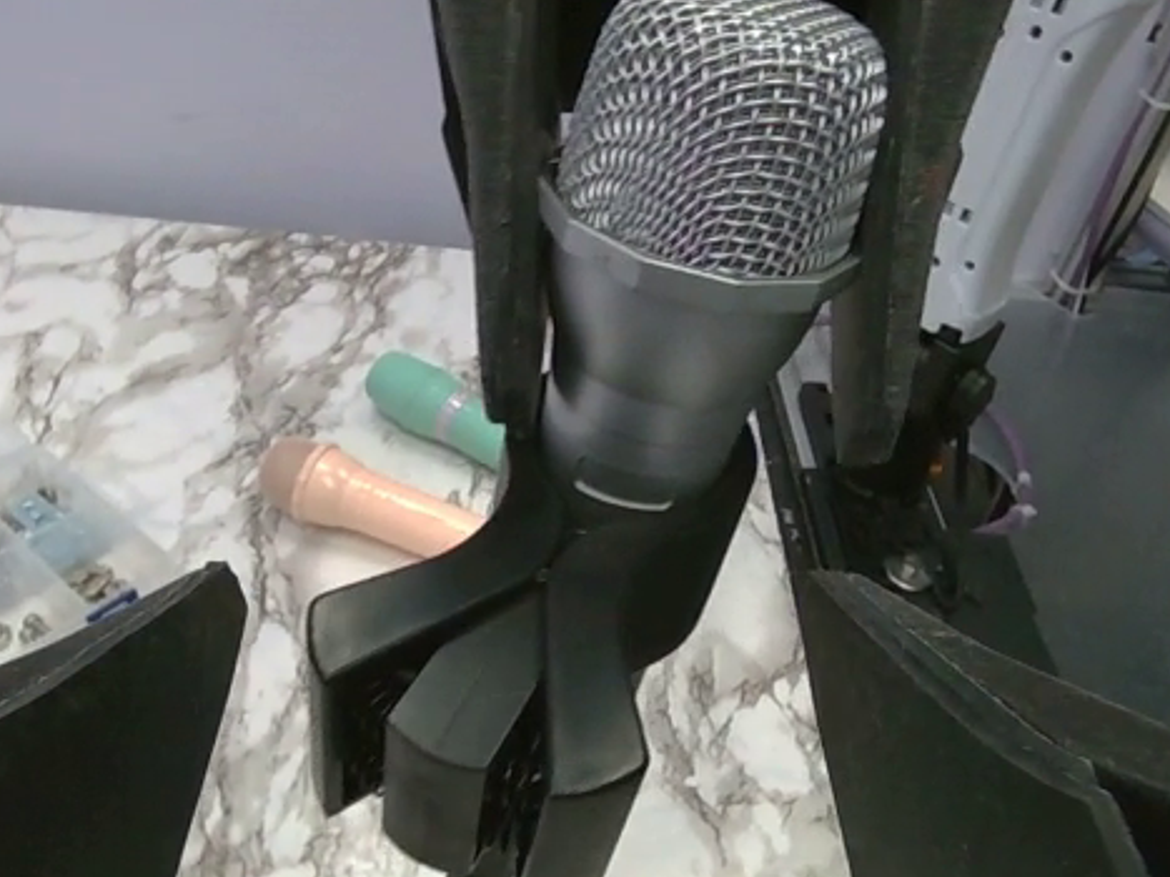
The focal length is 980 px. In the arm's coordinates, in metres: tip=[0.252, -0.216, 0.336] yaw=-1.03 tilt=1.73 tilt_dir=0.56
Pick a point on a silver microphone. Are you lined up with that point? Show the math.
Silver microphone: at (702, 201)
Where the gripper would land if it went straight down: (525, 599)
Offset right in the image ≈ 0.020 m
Offset up in the image ≈ 0.021 m
Image right, in the arm's axes = (cos(yaw), sin(yaw)) = (cos(-1.03), sin(-1.03)) = (0.515, -0.857)
Image up, in the arm's axes = (-sin(yaw), cos(yaw)) = (0.857, 0.515)
Move = offset right × image right + offset up × image up = 0.020 × (0.515, -0.857) + 0.021 × (0.857, 0.515) = (0.028, -0.006) m
Goal = tip + move = (0.252, -0.216) + (0.028, -0.006) = (0.280, -0.222) m
Length of the move = √(0.028² + (-0.006)²) = 0.029 m
Lined up (within 0.02 m)? 0.029 ≥ 0.02, so no
